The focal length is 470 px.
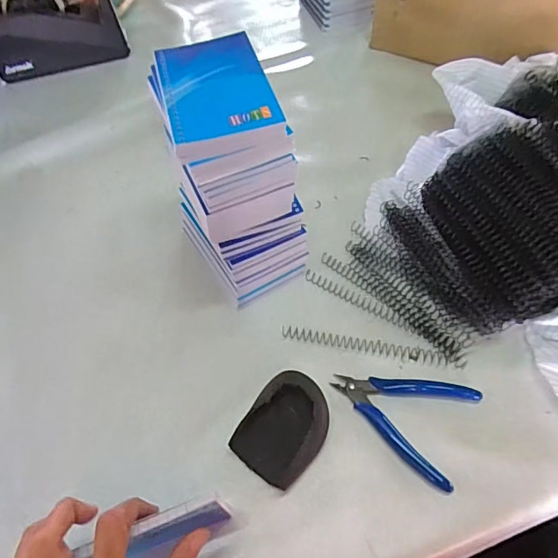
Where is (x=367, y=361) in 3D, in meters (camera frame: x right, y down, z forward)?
(0.082, 0.077, 0.436)

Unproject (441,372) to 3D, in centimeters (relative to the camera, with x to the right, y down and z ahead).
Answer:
(14.6, 8.4, 42.5)

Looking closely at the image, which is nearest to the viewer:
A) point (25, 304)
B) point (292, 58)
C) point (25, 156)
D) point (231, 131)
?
point (231, 131)

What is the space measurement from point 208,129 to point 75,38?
1.598 feet

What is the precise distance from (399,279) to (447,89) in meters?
0.24

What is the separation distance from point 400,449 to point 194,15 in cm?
72.8

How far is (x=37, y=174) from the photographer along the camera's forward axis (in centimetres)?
58.6

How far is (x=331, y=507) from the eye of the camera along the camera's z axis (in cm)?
36.8

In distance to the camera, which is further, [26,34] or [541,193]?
[26,34]

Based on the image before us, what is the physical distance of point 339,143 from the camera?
1.983ft

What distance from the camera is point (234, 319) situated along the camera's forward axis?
18.44 inches

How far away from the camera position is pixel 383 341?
44.5cm

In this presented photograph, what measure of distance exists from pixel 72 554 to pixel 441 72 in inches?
23.02

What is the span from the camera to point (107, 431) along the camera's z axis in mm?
413

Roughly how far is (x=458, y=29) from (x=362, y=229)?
31.7cm

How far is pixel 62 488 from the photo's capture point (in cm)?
38.1

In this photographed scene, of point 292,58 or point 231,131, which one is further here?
point 292,58

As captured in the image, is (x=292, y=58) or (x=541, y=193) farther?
(x=292, y=58)

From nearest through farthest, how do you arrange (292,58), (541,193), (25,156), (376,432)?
(376,432), (541,193), (25,156), (292,58)

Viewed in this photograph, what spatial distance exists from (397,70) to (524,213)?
0.34m

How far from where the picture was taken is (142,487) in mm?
386

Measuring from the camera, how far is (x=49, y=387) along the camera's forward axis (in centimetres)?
43.6

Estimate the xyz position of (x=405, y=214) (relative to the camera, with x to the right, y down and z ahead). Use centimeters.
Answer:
(13.3, -6.8, 49.6)
